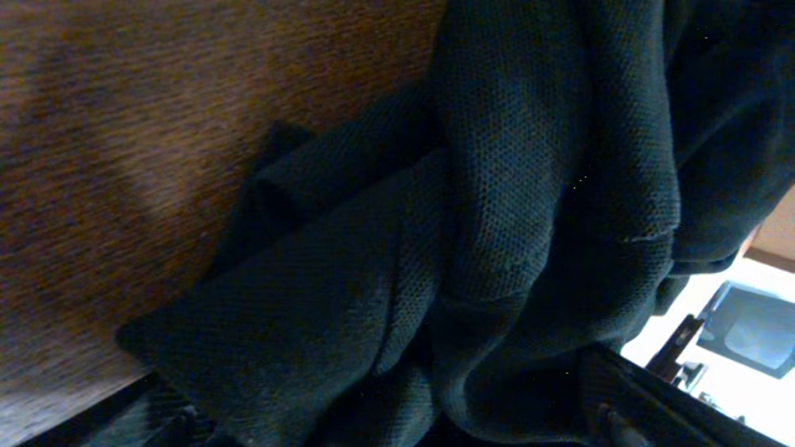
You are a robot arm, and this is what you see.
How far from the tips of my gripper is the cloth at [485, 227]?
Approximately 44 mm.

